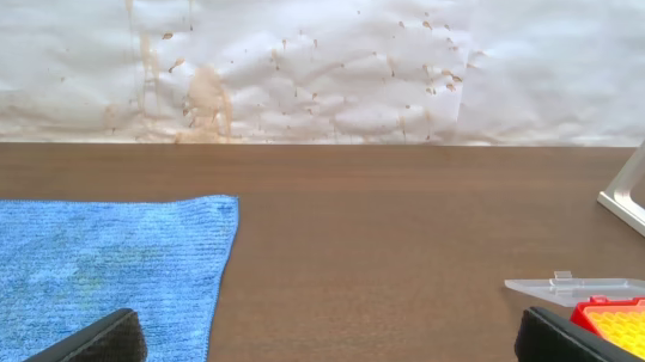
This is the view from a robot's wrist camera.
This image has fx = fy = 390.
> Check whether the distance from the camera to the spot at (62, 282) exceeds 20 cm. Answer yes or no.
Yes
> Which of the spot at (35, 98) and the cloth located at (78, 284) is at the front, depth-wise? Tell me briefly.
The cloth located at (78, 284) sits closer.
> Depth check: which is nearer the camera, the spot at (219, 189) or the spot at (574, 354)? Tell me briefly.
It's the spot at (574, 354).
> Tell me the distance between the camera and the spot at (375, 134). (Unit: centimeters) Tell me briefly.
I'd say 63.0 cm.
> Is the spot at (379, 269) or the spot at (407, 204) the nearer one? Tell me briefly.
The spot at (379, 269) is closest.
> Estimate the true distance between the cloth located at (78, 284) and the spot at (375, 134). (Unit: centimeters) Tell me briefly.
Close to 45.3 cm.
